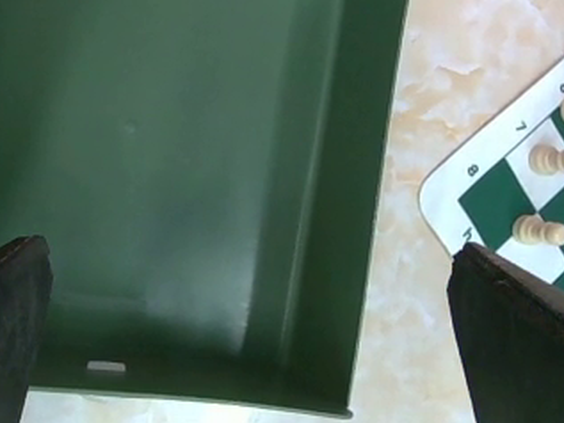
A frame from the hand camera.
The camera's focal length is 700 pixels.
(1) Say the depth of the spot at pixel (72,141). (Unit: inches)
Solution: 11.3
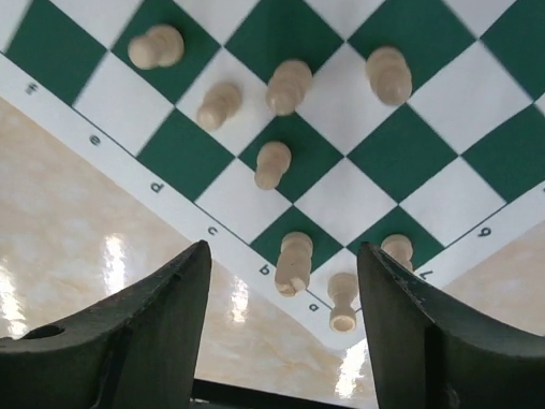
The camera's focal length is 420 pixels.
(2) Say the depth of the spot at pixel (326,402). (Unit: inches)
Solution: 11.5
